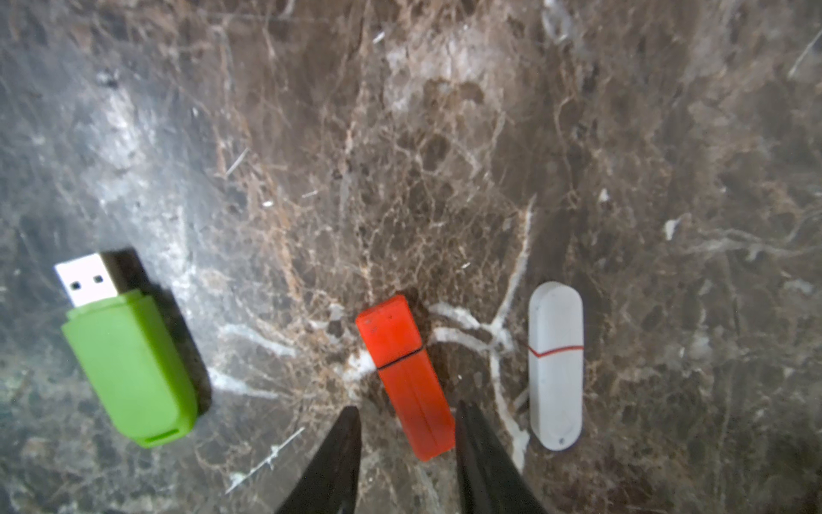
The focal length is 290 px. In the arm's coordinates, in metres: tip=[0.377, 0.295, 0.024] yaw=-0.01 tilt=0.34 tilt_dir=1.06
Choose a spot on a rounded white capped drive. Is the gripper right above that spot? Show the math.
Rounded white capped drive: pixel (556, 365)
Spot straight below the gripper: (412, 418)
Gap right in the image ≈ 0.051 m
Gap up in the image ≈ 0.015 m
Image right, in the arm's axes = (cos(yaw), sin(yaw)) = (cos(-0.01), sin(-0.01)) = (1.000, -0.010)
Image up, in the arm's axes = (-sin(yaw), cos(yaw)) = (0.010, 1.000)
Move = gap right · image right + gap up · image up = 0.051 · (1.000, -0.010) + 0.015 · (0.010, 1.000) = (0.051, 0.014) m
New position = tip + move = (0.377, 0.295) + (0.051, 0.014) = (0.428, 0.309) m
Distance to move = √(0.051² + 0.014²) = 0.053 m
Lined up (within 0.02 m)? 0.053 ≥ 0.02, so no
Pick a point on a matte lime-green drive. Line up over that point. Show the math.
Matte lime-green drive: pixel (128, 369)
Spot straight below the gripper: (412, 418)
Gap right in the image ≈ -0.081 m
Gap up in the image ≈ 0.023 m
Image right, in the arm's axes = (cos(yaw), sin(yaw)) = (cos(-0.01), sin(-0.01)) = (1.000, -0.010)
Image up, in the arm's axes = (-sin(yaw), cos(yaw)) = (0.010, 1.000)
Move = gap right · image right + gap up · image up = -0.081 · (1.000, -0.010) + 0.023 · (0.010, 1.000) = (-0.081, 0.024) m
New position = tip + move = (0.377, 0.295) + (-0.081, 0.024) = (0.296, 0.319) m
Distance to move = √((-0.081)² + 0.024²) = 0.084 m
Already lined up (within 0.02 m)? 0.084 ≥ 0.02, so no
